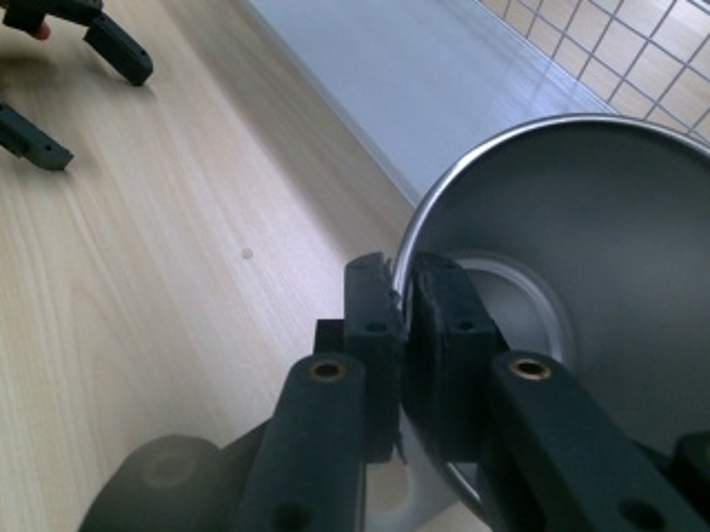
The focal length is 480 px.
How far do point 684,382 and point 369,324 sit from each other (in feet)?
0.340

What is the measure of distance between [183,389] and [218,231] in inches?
3.31

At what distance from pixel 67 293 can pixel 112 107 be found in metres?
0.132

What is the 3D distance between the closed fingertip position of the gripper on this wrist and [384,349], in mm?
35

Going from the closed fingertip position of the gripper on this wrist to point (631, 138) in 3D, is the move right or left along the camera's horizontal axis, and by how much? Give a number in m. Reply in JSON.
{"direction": "right", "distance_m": 0.063}

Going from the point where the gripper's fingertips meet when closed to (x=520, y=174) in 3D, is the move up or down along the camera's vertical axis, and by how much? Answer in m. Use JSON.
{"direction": "up", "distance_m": 0.034}

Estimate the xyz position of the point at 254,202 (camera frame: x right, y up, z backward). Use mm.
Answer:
(-55, 35, -265)

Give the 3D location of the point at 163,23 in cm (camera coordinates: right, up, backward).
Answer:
(-13.8, 17.5, -34.6)

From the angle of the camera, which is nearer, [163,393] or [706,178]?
[706,178]

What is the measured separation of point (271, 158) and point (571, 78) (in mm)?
210

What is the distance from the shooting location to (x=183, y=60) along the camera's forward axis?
32.5cm

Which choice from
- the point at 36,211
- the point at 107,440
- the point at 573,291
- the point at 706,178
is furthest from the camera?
the point at 36,211

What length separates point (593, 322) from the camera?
0.168m

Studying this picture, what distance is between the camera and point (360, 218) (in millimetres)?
263

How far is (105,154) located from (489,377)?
0.902ft

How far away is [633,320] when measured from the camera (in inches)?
6.17

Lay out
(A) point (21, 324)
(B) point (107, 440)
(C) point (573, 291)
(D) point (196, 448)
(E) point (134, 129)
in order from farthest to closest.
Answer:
(E) point (134, 129)
(A) point (21, 324)
(B) point (107, 440)
(C) point (573, 291)
(D) point (196, 448)

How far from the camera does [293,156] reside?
28.5 centimetres

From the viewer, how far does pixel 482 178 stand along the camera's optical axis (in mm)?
146

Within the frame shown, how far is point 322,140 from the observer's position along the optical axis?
29.3 cm

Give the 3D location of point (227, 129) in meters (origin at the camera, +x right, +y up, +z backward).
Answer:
(-0.077, 0.083, -0.293)

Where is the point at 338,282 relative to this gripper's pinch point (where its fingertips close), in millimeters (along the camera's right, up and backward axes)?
(-17, -2, -129)

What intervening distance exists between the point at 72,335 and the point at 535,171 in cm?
20.6

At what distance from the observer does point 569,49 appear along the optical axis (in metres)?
0.345

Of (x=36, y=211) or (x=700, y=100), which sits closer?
(x=36, y=211)

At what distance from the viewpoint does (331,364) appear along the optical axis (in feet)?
0.236

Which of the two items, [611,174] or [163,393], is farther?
[163,393]
